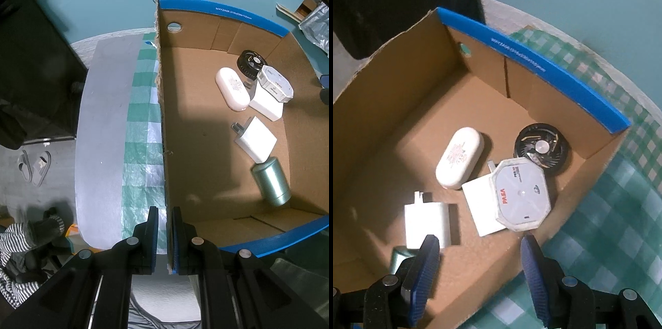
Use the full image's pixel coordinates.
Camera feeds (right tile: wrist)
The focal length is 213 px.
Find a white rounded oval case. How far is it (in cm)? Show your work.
Pixel: (458, 161)
Opposite edges: (444, 188), (474, 129)
Size in pixels = sqrt((474 - 444)^2 + (188 - 129)^2) = 66 px
Real size: about 7.2 cm
Distance = focal length * real size / size in pixels = 213 * 7.2 / 66 = 23.2 cm
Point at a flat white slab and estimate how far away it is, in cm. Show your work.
Pixel: (485, 206)
Opposite edges: (475, 179), (493, 232)
Size in pixels = sqrt((493 - 475)^2 + (232 - 179)^2) = 56 px
Real size: about 5.7 cm
Distance = focal length * real size / size in pixels = 213 * 5.7 / 56 = 21.7 cm
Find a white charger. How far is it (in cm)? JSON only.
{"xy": [430, 224], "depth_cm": 22.0}
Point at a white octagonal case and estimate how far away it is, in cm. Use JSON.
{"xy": [520, 199], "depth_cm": 18.7}
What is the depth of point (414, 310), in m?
0.067
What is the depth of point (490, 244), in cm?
23.4
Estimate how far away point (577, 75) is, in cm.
58.2
